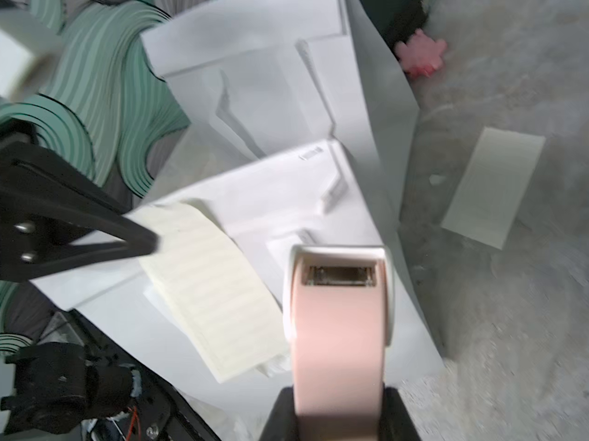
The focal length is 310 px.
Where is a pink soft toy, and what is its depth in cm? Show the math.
Location: (418, 54)
Opposite edges: (411, 36), (435, 71)
Apparent size = √((435 − 411)² + (71 − 36)²) = 42 px
True size ≈ 6.7 cm
Distance from the camera = focal length × true size ÷ apparent size = 310 × 6.7 ÷ 42 = 49.5 cm
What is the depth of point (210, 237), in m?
0.205
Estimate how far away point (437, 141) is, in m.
0.423
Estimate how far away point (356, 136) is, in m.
0.299
